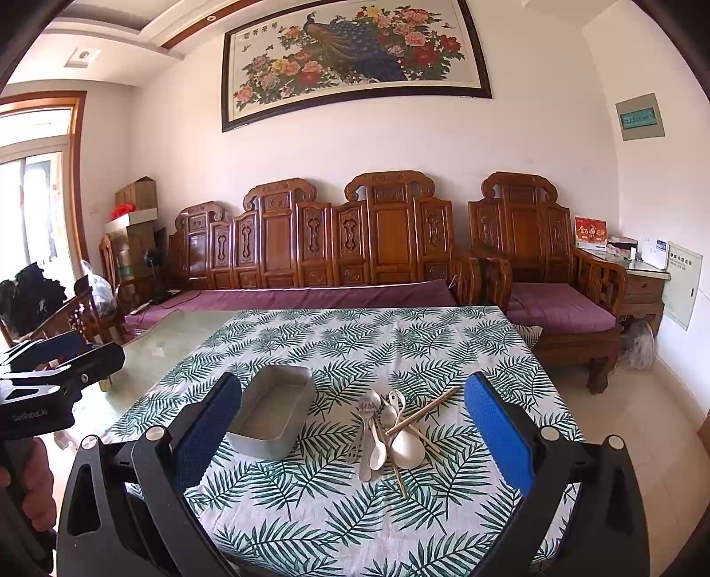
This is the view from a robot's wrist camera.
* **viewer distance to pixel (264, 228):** 166.0 centimeters
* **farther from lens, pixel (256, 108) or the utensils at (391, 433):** pixel (256, 108)
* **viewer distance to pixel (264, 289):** 168.8 centimeters
